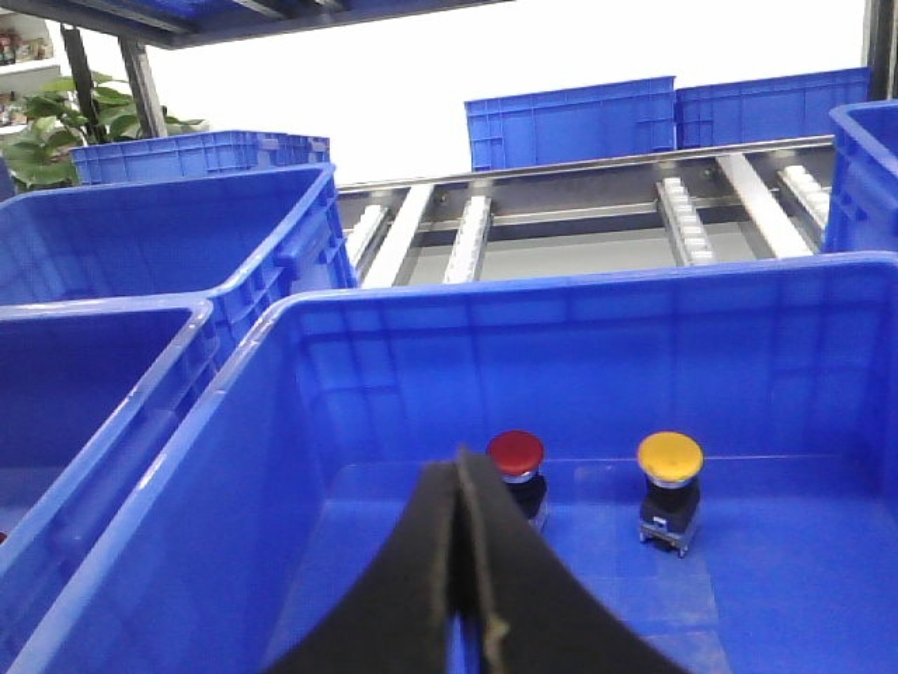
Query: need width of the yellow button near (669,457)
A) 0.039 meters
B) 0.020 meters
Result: A) 0.039 meters
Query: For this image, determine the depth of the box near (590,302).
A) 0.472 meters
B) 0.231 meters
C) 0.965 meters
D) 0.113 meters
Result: A) 0.472 meters
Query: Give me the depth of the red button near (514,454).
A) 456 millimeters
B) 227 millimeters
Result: A) 456 millimeters
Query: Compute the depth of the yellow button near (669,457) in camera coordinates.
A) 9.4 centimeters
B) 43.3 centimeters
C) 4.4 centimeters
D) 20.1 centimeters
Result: B) 43.3 centimeters
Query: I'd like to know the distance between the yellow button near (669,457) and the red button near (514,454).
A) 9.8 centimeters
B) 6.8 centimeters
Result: A) 9.8 centimeters
